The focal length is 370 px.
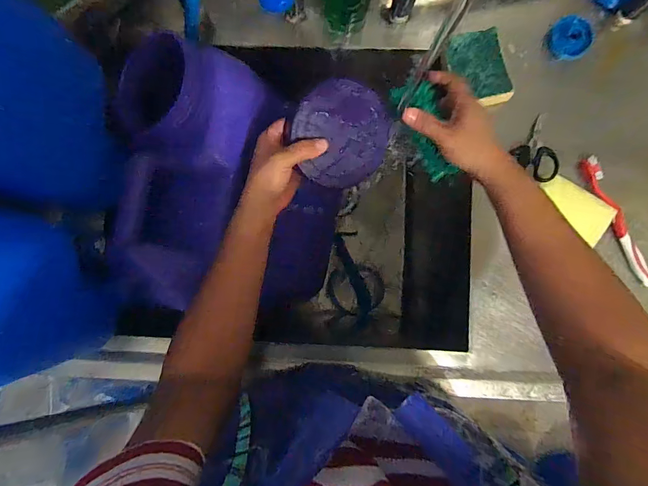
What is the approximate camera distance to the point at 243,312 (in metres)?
0.411

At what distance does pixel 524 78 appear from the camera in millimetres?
551

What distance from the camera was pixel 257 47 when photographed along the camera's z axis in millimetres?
544

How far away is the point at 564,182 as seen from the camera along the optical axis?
1.654 feet

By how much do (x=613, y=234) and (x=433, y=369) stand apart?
309 millimetres

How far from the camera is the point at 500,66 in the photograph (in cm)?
50.5

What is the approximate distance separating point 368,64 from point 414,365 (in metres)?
0.443

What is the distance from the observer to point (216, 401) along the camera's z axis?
37.8 cm

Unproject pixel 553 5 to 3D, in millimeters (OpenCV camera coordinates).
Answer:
(310, -324, 523)

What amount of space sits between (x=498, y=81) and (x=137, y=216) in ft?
1.629

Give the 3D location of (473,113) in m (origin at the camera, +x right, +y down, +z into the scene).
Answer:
(0.163, -0.142, 0.416)

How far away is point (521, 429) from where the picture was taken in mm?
557

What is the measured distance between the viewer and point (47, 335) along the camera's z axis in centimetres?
39.3

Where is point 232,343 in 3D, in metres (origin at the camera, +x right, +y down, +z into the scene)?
(-0.102, 0.111, 0.399)

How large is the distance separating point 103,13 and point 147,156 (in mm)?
228

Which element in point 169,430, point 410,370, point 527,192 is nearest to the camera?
point 169,430

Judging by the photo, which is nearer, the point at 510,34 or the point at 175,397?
the point at 175,397

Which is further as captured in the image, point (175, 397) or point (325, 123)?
point (325, 123)

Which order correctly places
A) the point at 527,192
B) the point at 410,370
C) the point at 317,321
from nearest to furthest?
1. the point at 527,192
2. the point at 410,370
3. the point at 317,321

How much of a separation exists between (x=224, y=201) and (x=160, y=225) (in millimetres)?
84

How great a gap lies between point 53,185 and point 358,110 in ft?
1.134

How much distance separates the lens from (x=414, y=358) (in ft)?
1.728

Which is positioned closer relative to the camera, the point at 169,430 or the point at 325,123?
the point at 169,430
